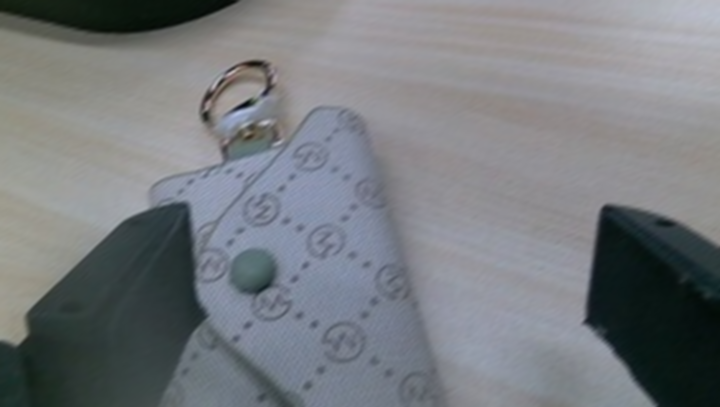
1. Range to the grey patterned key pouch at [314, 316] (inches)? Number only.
4.6
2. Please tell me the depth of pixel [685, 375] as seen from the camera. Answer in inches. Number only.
2.9
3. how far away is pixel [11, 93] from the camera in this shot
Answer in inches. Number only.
8.2
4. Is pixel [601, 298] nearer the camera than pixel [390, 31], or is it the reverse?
pixel [601, 298]
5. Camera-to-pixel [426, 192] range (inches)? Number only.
6.3
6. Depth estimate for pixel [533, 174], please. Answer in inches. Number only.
6.2
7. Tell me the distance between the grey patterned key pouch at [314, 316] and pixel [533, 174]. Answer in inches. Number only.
3.1
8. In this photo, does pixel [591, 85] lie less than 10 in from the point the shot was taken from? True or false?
True
